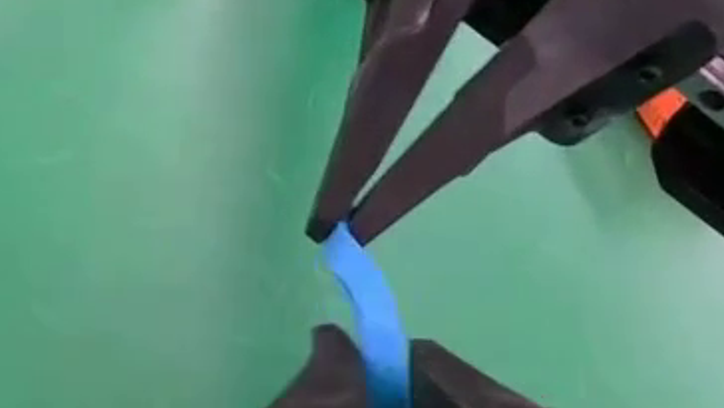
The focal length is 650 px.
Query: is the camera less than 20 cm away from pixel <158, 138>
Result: no
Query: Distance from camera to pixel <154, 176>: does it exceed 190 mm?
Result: yes
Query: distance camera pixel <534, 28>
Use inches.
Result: 4.9 in
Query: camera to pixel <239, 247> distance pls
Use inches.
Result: 11.8 in
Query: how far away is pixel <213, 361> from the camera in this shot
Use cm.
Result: 25.4 cm
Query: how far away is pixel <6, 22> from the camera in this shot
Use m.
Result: 0.357 m
